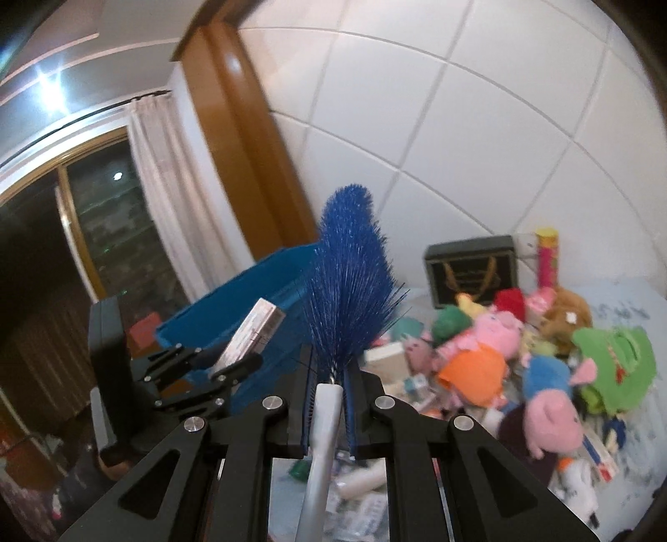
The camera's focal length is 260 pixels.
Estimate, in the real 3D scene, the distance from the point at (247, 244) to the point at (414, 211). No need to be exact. ~87 centimetres.
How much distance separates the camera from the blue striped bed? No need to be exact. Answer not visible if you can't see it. not visible
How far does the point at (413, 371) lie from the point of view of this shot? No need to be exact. ~50 centimetres.
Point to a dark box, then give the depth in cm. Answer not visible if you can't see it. (471, 271), 64 centimetres
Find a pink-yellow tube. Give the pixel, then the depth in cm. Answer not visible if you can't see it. (548, 259), 50 centimetres
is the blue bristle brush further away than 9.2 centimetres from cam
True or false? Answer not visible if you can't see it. True.
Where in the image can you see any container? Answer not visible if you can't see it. (259, 288)
